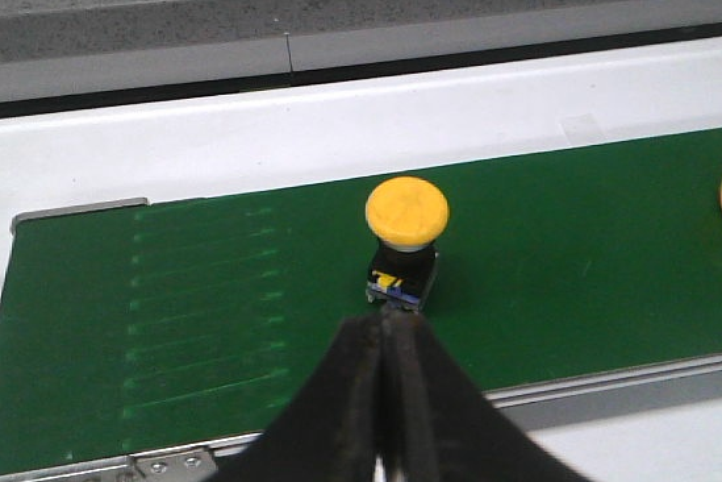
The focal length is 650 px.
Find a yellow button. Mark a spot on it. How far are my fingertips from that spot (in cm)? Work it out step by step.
Where the fingertips would meet: pixel (375, 397), depth ≈ 11.6 cm
Yellow button: pixel (407, 210), depth ≈ 29.9 cm
Ahead = object depth − fingertip depth = 29.9 − 11.6 = 18.3 cm
Right of the fingertips ≈ 1.4 cm
Down from the fingertips ≈ -3.4 cm
Straight-line distance = √(ahead² + right² + down²) = √(18.3² + 1.4² + (-3.4)²) = 18.7 cm
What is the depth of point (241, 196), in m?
0.400
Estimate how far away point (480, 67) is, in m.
0.577
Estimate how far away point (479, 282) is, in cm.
36.3
